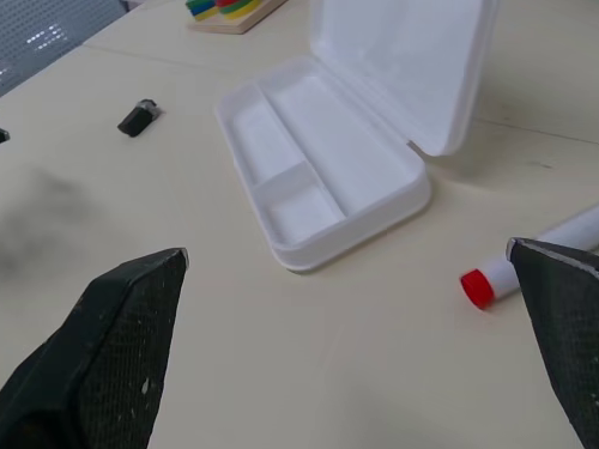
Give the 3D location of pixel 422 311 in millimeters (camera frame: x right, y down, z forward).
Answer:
(51, 36, 194)

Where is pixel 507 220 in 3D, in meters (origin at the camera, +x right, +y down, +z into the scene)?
(0.095, -0.002, 0.212)

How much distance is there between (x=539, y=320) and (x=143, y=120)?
40.8 centimetres

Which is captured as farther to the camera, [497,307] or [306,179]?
[306,179]

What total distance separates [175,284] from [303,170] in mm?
188

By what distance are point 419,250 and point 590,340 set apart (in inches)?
5.69

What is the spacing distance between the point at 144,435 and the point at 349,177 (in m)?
0.21

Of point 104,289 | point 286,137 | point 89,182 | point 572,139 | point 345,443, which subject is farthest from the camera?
point 89,182

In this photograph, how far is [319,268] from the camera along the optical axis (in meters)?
0.23

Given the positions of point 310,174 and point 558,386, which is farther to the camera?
point 310,174

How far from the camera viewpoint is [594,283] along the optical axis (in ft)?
0.23

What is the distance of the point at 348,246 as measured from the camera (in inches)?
8.99

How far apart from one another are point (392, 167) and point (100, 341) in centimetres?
22.2

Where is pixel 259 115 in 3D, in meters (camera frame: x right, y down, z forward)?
(-0.031, -0.085, 0.368)

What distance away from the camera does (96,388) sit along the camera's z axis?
0.203 ft

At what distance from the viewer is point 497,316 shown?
0.18 m

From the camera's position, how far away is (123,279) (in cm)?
7.6

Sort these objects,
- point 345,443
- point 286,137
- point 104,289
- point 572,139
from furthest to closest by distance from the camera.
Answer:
point 286,137, point 572,139, point 345,443, point 104,289

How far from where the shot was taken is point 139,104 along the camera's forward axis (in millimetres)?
436

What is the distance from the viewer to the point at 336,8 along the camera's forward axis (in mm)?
319

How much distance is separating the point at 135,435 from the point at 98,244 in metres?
0.27

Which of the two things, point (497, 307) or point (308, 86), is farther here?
point (308, 86)

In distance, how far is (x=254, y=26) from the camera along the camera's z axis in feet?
1.71
